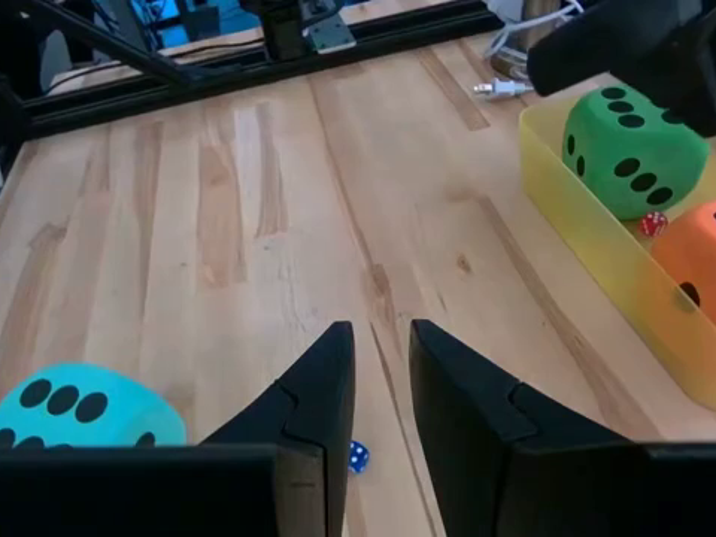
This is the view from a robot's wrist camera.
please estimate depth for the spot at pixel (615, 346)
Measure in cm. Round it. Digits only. 32
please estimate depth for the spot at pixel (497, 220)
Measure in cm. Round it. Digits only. 41
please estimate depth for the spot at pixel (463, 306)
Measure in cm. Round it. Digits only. 36
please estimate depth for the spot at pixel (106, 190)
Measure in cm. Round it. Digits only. 51
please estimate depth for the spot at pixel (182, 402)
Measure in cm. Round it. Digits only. 33
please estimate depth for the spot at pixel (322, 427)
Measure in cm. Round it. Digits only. 6
